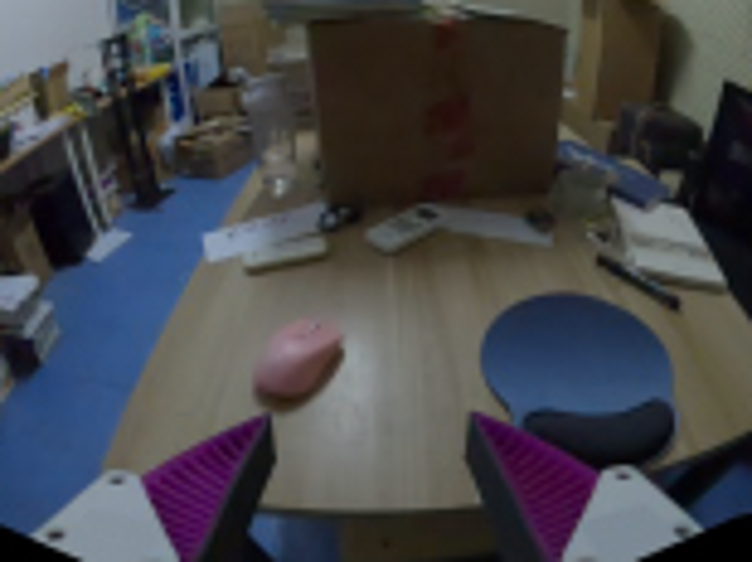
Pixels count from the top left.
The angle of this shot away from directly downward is 52 deg.
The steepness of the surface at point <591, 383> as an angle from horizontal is 0 deg.
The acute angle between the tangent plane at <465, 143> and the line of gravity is 2 deg.
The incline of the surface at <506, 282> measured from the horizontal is 0 deg.
